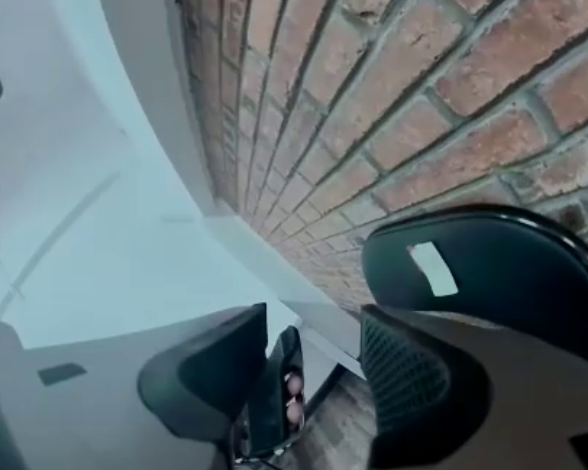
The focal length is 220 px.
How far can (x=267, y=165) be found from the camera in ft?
1.628

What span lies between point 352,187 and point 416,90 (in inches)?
7.62

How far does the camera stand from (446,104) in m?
0.146

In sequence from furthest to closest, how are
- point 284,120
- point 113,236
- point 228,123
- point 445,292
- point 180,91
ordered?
point 113,236
point 228,123
point 180,91
point 284,120
point 445,292

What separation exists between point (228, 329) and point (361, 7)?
24.9 centimetres

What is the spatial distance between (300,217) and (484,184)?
0.468 meters

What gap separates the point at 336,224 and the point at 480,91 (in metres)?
0.382

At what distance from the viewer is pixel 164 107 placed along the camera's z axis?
385 mm

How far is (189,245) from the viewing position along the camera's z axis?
1253 mm

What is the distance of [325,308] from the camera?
1.317 meters

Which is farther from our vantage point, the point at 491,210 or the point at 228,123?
the point at 228,123

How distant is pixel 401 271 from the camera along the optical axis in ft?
1.088

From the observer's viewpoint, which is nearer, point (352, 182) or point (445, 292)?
point (445, 292)

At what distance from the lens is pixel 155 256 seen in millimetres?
1216

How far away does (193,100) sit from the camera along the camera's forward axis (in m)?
0.484

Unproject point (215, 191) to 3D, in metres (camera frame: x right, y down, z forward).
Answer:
(-0.427, -0.225, 1.122)

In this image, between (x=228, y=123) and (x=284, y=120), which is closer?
(x=284, y=120)

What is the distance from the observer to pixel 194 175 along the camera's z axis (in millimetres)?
762

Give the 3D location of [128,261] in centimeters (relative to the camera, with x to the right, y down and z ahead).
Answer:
(-100.9, 18.8, 117.8)

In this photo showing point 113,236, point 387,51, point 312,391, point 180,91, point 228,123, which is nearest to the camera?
point 387,51

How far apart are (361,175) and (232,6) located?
30.7 centimetres

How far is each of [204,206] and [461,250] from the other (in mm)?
1126

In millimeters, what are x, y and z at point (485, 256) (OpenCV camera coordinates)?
(196, 30, 180)
